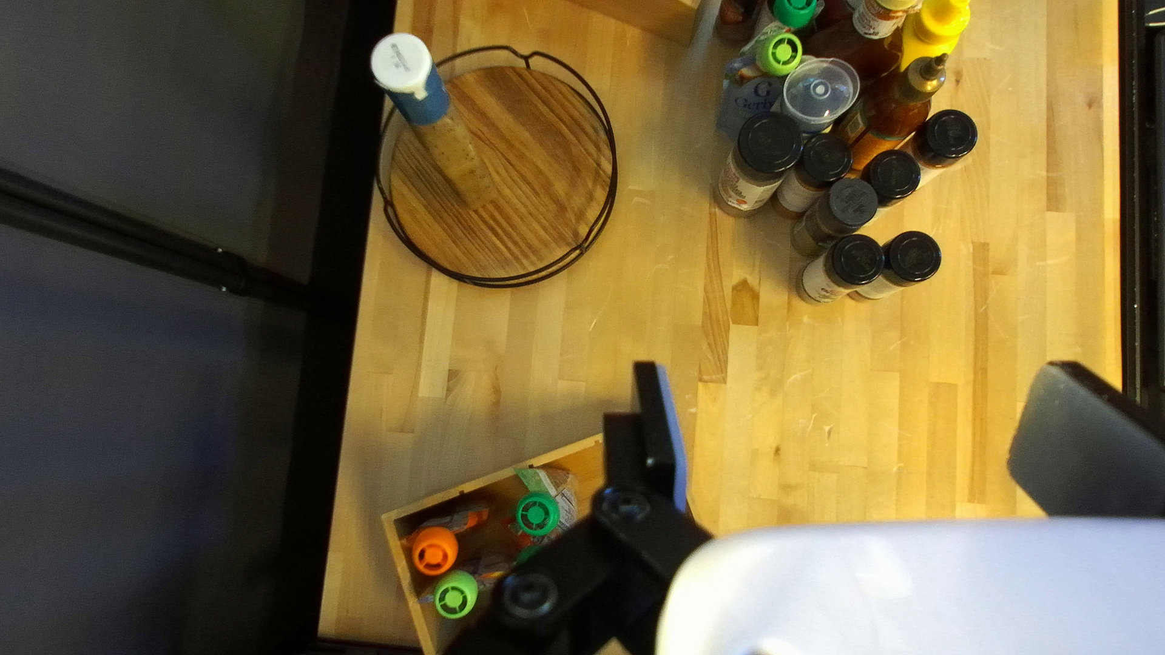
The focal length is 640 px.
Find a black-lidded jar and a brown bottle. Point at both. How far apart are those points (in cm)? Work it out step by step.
Black-lidded jar: pixel (843, 210), depth ≈ 54.0 cm
Brown bottle: pixel (888, 112), depth ≈ 54.7 cm
Difference across the image ≈ 9.5 cm
Depth difference = 54.7 − 54.0 = 0.7 cm
Distance = √(difference across the image² + depth difference²) = √(9.5² + 0.7²) = 9.5 cm
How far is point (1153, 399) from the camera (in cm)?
61.8
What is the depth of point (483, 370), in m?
0.652
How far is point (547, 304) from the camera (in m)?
0.657
